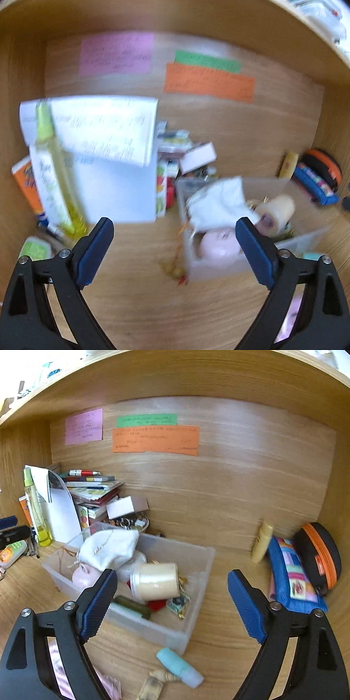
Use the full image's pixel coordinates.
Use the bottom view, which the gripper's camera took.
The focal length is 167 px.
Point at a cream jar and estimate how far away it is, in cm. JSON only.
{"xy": [155, 580], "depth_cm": 22.1}
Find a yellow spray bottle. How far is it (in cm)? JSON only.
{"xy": [35, 509], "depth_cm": 31.1}
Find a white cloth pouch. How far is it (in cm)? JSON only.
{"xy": [110, 549], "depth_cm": 27.4}
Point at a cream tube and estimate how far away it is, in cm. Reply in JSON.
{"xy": [263, 544], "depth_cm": 31.0}
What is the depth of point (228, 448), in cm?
28.8
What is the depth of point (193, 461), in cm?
32.3
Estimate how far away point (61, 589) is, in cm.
24.0
